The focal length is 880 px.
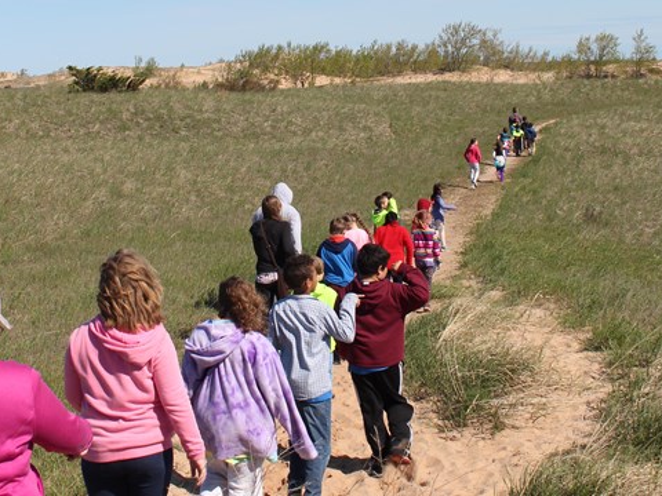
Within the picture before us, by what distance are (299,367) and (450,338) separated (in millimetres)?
3263

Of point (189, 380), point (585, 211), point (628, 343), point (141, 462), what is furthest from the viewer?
point (585, 211)

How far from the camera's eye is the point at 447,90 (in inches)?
2108

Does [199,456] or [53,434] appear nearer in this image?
[53,434]

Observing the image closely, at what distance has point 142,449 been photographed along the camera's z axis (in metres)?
3.93

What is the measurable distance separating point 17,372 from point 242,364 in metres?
1.67

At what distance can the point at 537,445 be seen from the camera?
698 cm

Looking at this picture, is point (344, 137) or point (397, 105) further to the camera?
point (397, 105)

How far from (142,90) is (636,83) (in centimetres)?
3429

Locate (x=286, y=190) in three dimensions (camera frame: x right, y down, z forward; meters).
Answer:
(-0.46, -0.59, 9.10)

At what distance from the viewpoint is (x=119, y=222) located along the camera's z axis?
1827cm

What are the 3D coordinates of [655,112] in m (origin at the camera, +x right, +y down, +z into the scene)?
(17.27, -7.22, 47.04)

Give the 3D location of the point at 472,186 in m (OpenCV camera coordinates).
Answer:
(4.06, -1.76, 25.37)

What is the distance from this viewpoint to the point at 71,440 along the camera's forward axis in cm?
331

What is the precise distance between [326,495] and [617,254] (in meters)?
11.2

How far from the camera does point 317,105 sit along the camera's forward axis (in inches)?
1679

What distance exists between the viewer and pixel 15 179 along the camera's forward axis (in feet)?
67.8

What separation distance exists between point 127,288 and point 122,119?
1334 inches

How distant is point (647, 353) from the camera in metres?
8.29

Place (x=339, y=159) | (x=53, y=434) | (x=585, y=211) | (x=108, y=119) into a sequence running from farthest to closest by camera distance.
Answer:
1. (x=108, y=119)
2. (x=339, y=159)
3. (x=585, y=211)
4. (x=53, y=434)

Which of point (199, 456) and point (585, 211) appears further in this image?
point (585, 211)

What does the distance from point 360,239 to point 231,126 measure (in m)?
29.5

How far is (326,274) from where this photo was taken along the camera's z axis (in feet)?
26.6
